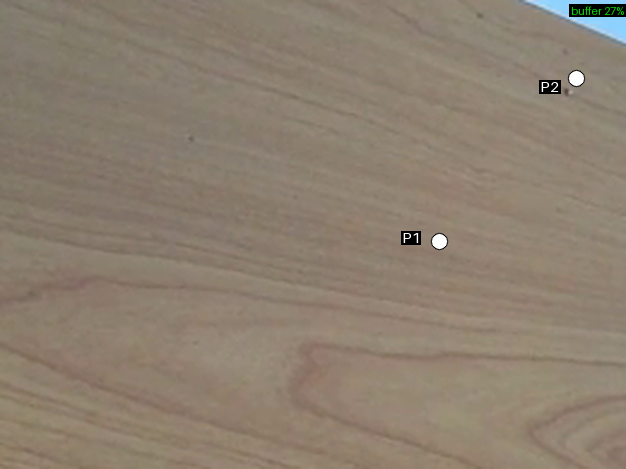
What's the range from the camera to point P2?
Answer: 42.9 centimeters
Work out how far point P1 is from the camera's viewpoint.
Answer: 35.0 centimeters
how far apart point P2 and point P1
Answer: 12.5 centimeters
